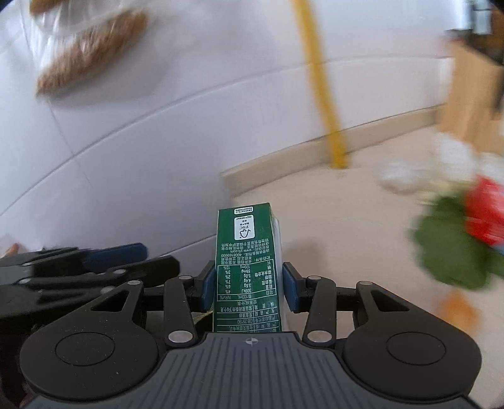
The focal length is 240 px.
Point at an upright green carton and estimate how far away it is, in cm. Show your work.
Pixel: (247, 267)
Opposite edges: (215, 269), (281, 267)
Apparent span = sqrt((281 - 215)^2 + (269 - 267)^2) = 66 px
Physical span: about 3.6 cm
Depth = focal length * physical span / apparent span = 240 * 3.6 / 66 = 13.1 cm
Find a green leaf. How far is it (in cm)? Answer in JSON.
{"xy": [450, 249], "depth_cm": 18.0}
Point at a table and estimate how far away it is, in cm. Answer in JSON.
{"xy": [331, 214], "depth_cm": 29.6}
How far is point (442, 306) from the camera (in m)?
0.156
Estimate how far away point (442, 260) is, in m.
0.183
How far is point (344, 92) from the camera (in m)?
0.343
